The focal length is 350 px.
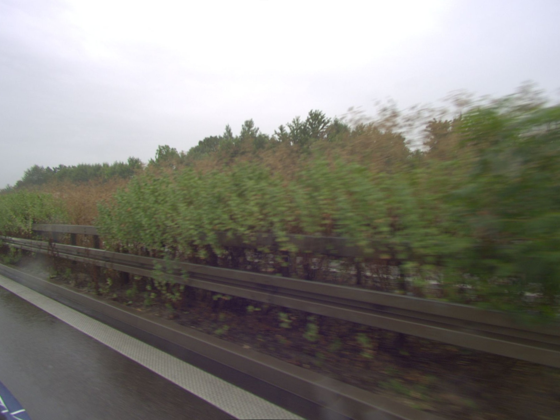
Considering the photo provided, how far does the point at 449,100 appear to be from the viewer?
3624mm

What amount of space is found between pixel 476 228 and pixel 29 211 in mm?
11597

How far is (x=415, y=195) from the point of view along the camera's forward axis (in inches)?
108

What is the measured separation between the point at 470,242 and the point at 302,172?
1818 millimetres

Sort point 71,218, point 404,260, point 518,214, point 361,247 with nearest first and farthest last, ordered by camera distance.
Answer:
point 518,214 → point 404,260 → point 361,247 → point 71,218

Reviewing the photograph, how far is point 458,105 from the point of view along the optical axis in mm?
3679

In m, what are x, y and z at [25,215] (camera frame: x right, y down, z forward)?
(-7.56, 0.16, 10.06)

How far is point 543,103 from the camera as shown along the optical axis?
263 cm

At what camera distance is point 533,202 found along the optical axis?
2304 millimetres

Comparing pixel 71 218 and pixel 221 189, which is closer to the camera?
pixel 221 189

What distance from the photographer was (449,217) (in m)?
2.78

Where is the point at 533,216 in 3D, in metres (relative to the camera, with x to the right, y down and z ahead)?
(1.67, 0.04, 2.37)

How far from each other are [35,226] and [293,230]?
31.8 ft

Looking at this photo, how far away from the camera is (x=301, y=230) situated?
11.3 feet

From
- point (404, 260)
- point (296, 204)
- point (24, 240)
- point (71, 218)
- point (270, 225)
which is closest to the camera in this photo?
point (404, 260)

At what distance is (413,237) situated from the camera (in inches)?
107

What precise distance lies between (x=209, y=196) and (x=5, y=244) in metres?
10.3

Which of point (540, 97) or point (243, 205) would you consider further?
point (243, 205)

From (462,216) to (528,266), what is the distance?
0.51m

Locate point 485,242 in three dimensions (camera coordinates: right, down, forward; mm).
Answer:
(1362, 208, 2379)

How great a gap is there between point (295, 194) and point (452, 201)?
4.89 ft

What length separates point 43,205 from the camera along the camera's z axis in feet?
31.4

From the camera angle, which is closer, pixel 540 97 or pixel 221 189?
pixel 540 97
